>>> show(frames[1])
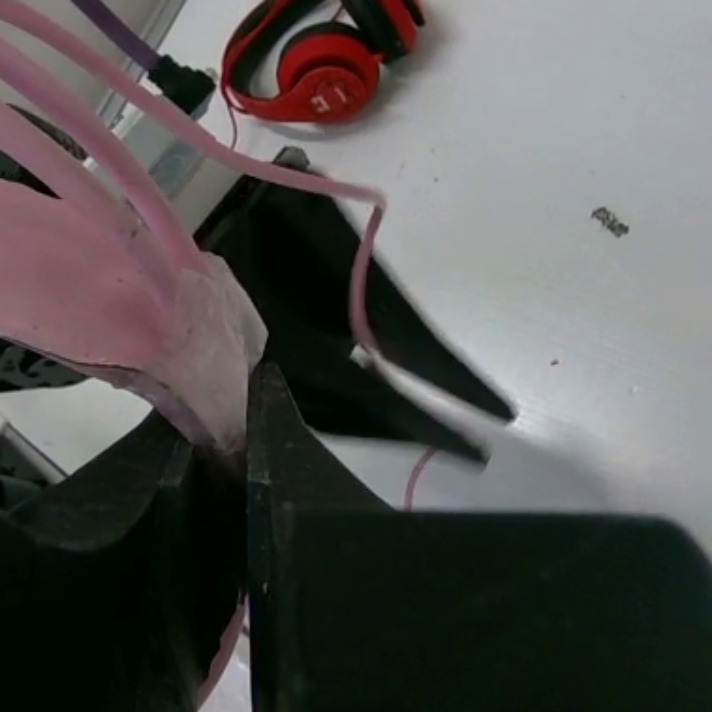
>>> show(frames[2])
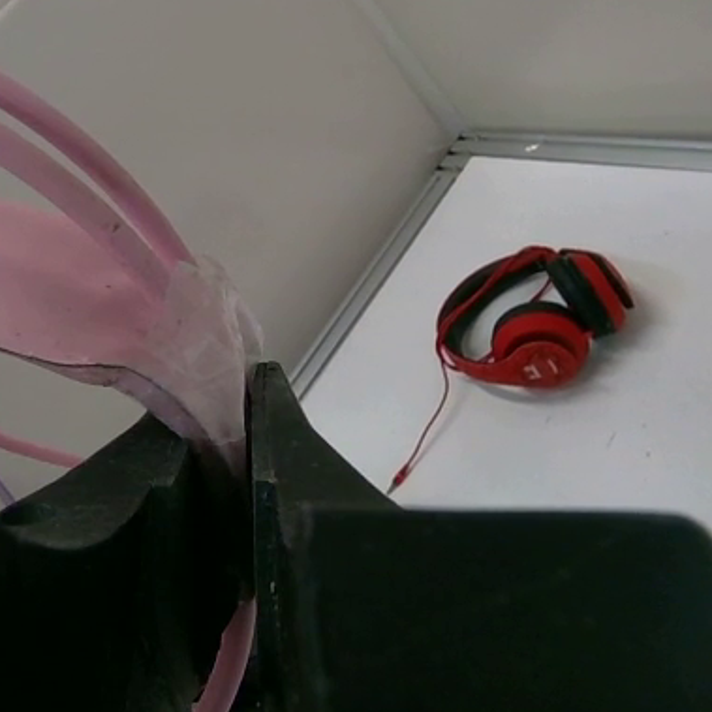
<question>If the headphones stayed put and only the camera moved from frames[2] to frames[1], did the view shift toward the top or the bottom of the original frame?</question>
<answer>the bottom</answer>
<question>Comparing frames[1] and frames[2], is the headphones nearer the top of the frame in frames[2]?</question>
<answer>no</answer>
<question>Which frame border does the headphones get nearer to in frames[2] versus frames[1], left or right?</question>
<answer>right</answer>
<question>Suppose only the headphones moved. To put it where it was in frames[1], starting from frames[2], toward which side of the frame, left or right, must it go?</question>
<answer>left</answer>
